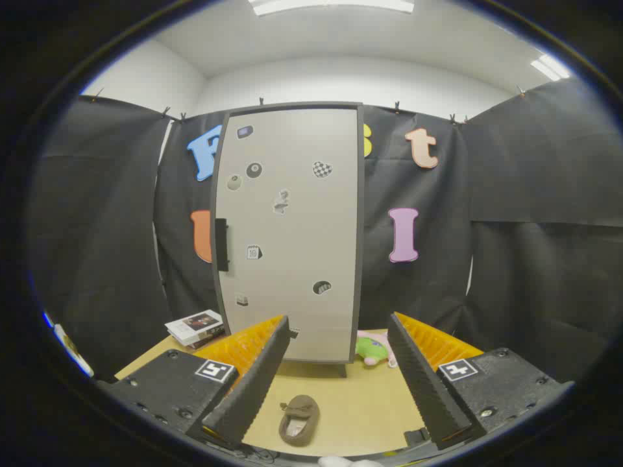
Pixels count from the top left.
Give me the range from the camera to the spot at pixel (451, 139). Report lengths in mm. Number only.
1012

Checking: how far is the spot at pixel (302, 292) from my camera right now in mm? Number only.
550

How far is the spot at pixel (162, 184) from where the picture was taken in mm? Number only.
1121

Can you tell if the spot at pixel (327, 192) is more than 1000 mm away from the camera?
nope

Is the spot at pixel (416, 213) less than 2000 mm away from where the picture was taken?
yep

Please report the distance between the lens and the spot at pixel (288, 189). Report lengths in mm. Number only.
539

